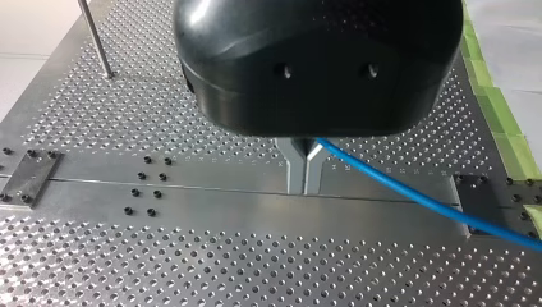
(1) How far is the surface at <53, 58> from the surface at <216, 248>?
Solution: Approx. 0.525 meters.
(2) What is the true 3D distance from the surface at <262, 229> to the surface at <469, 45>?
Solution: Approx. 0.596 meters.
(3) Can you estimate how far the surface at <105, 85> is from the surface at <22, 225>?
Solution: Approx. 0.288 meters.
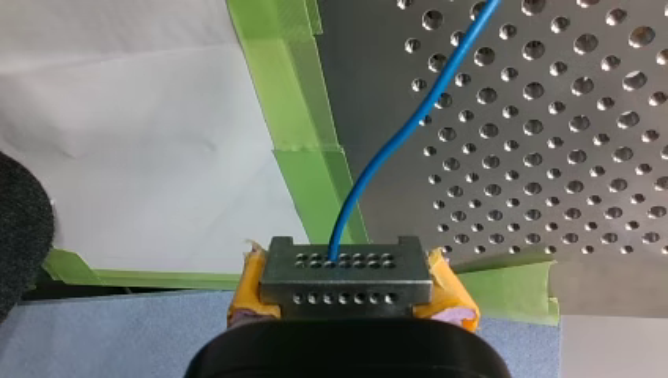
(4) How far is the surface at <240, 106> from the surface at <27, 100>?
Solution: Approx. 0.166 meters.
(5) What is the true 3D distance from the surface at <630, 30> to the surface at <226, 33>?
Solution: Approx. 0.179 meters.
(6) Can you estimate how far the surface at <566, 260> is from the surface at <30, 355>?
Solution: Approx. 0.531 meters.
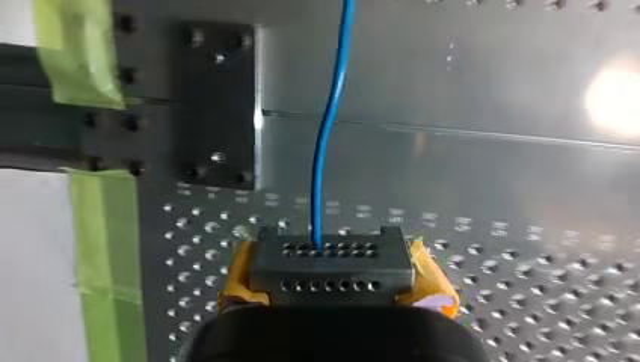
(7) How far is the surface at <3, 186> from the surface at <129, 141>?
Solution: Approx. 0.110 meters.
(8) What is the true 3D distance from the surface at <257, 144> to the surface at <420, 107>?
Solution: Approx. 0.100 meters.
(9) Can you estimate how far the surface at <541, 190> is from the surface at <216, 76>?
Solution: Approx. 0.201 meters.
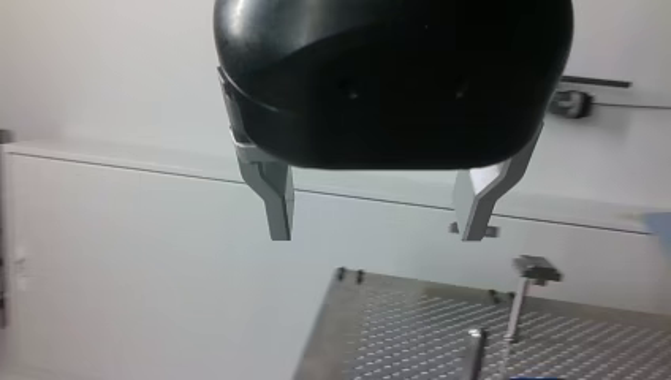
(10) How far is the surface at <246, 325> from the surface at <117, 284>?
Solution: Approx. 0.387 meters.
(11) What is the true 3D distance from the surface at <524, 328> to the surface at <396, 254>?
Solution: Approx. 0.597 meters.
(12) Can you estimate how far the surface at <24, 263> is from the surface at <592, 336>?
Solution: Approx. 1.470 meters.
